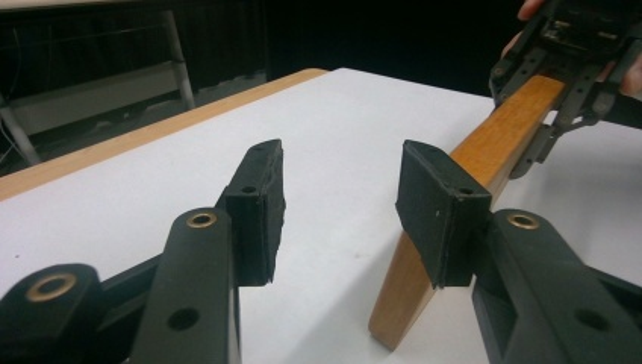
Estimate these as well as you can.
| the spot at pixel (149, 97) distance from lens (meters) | 1.687 |
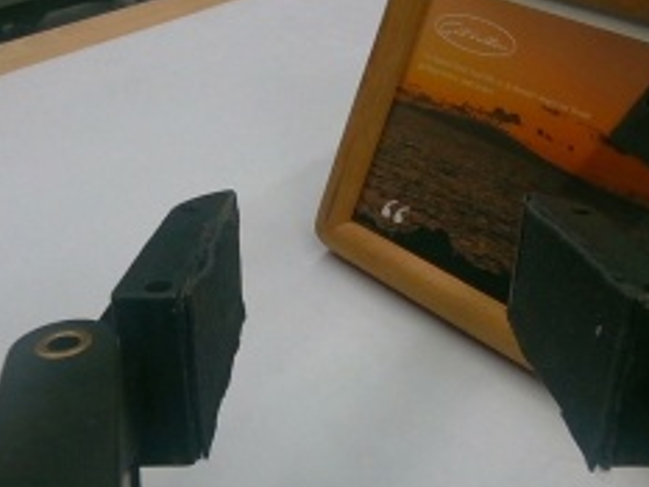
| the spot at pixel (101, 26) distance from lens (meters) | 0.448 |
